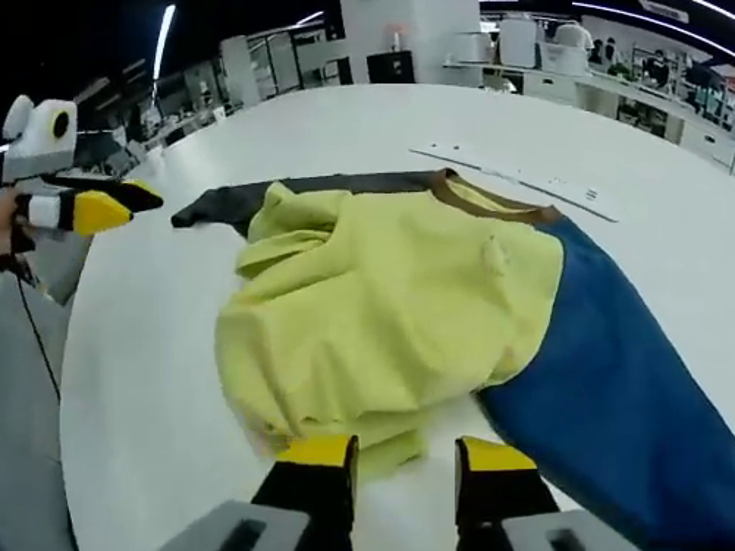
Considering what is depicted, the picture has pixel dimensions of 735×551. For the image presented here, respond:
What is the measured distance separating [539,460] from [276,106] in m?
1.434

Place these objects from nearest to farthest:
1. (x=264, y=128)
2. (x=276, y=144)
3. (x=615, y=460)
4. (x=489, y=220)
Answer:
(x=615, y=460)
(x=489, y=220)
(x=276, y=144)
(x=264, y=128)

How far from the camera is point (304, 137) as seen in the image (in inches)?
23.41

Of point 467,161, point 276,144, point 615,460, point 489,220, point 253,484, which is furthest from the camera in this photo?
point 276,144

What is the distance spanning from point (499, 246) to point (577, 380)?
0.305 ft

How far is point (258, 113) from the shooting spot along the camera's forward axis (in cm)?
112.5

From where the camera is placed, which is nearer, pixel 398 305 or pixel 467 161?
pixel 398 305

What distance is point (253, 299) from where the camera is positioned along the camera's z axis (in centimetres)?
15.1

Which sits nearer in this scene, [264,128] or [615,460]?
[615,460]

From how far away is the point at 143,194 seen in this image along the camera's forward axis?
0.676ft

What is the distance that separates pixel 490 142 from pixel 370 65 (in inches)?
100.21

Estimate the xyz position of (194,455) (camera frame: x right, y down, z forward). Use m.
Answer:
(-0.110, 0.106, 0.145)

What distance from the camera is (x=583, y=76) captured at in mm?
1480

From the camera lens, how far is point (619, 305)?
0.531ft

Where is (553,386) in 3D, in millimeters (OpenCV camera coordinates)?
(98, 59, 136)

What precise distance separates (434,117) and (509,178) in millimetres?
313

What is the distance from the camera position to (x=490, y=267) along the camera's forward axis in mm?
171

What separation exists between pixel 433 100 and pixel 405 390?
78.5 centimetres

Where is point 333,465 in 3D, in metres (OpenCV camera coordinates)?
(-0.012, 0.059, 0.083)

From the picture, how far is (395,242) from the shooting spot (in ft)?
0.772

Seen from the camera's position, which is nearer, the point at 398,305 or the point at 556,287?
the point at 398,305

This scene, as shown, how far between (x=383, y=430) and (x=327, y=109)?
2.954ft

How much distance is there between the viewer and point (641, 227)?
8.75 inches
